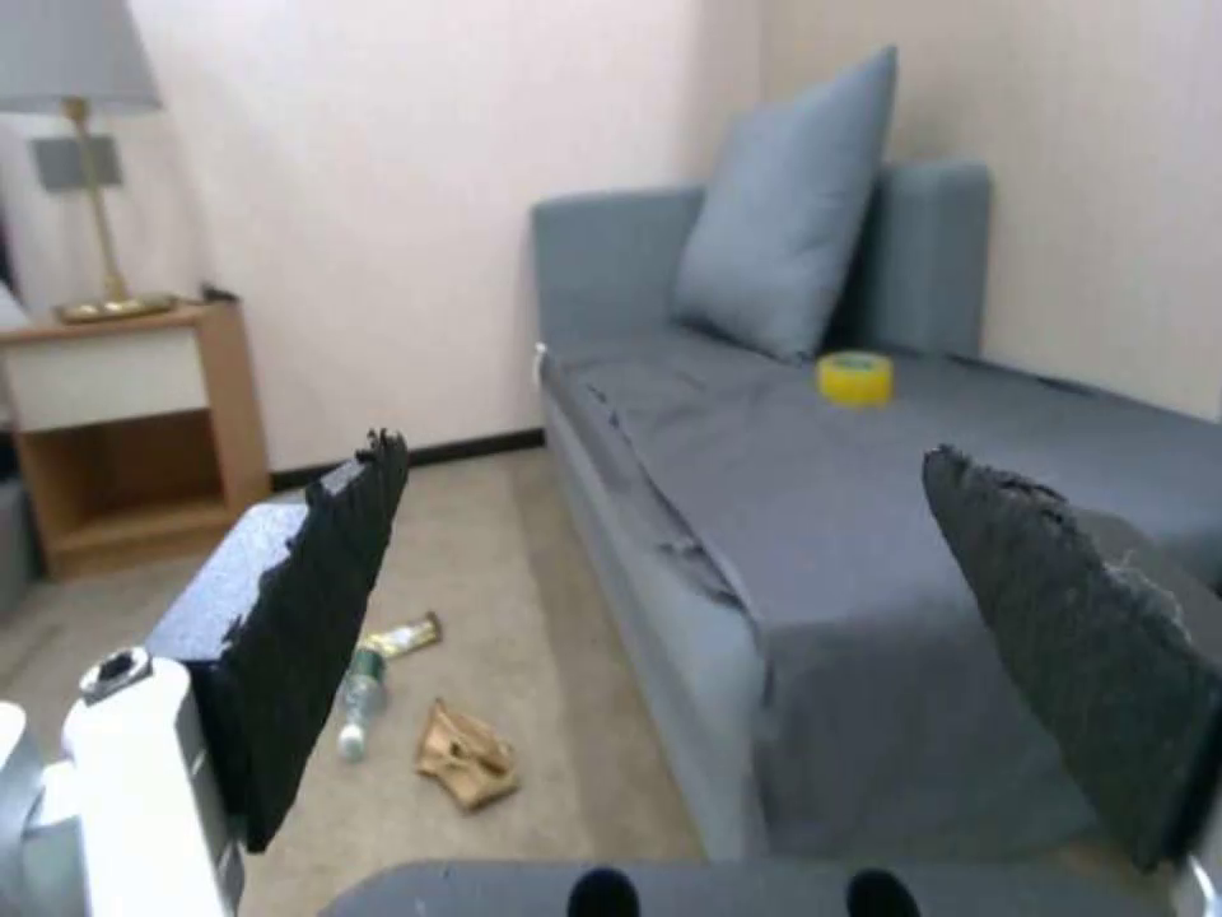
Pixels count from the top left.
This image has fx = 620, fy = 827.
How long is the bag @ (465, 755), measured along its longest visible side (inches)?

Roughly 6.1 inches.

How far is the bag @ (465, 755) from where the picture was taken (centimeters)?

Looks like 86.4 centimeters.

